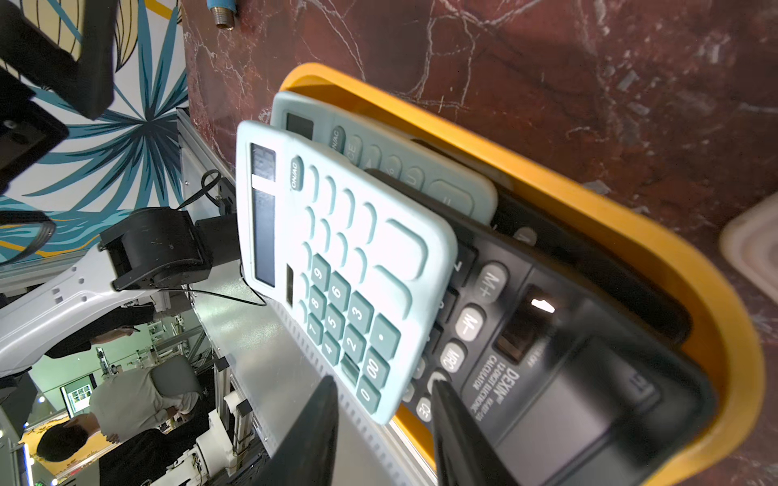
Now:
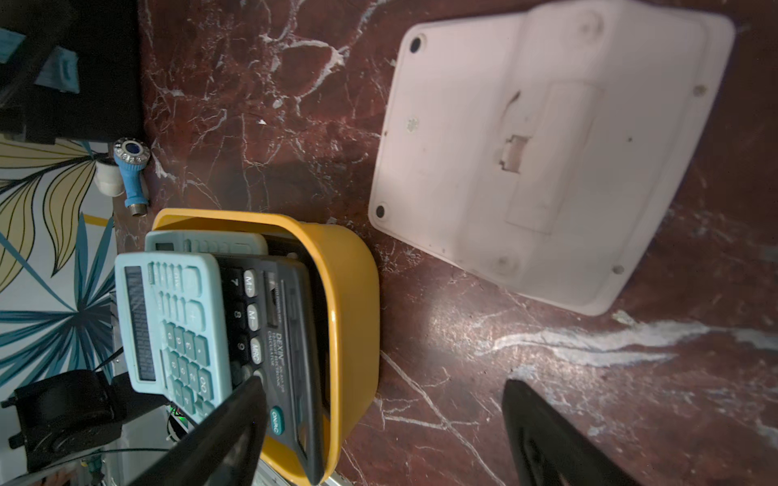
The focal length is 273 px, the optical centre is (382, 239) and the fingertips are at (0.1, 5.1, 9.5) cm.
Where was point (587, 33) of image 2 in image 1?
out of view
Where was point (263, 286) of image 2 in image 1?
[518, 303]
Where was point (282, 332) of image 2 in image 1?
[525, 378]
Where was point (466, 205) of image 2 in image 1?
out of view
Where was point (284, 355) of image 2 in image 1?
[511, 399]
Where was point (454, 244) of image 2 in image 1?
out of view
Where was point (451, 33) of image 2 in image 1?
out of view
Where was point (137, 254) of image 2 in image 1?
[271, 131]
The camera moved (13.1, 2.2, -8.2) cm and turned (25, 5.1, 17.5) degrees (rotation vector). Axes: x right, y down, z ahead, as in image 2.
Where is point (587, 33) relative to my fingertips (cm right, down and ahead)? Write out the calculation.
In image 1: out of view, so can't triangulate
Estimated depth: about 10.2 cm
Right of the camera: about 7.7 cm
Down from the camera: about -7.2 cm
Offset = (right, down, depth) - fingertips = (7.7, -7.2, 10.2) - (0.1, 5.1, 9.5) = (7.6, -12.3, 0.7) cm
Would the fingertips close on that exact spot? no
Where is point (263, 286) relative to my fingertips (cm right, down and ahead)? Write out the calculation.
In image 1: (518, 303)
Lens distortion: small
With the camera's turn undone = (518, 303) rotated by (-25, -5.1, -17.5) degrees = (545, 392)
Shift in x = 545 - 263 = 282 px
Pixels from centre = 545 - 382 = 163 px
Depth = (focal length * move right - pixels from centre * move ahead) / shift = (273 * 13.1 - 163 * (-8.2)) / 282 = (3576.3 - (-1336.6)) / 282 = 4912.9 / 282 = 17.4 cm
Right of the camera: about -7.6 cm
Down from the camera: about 2.8 cm
Offset = (right, down, depth) - fingertips = (-7.6, 2.8, 17.4) - (0.1, 5.1, 9.5) = (-7.7, -2.3, 7.9) cm
Would the fingertips close on that exact spot? no
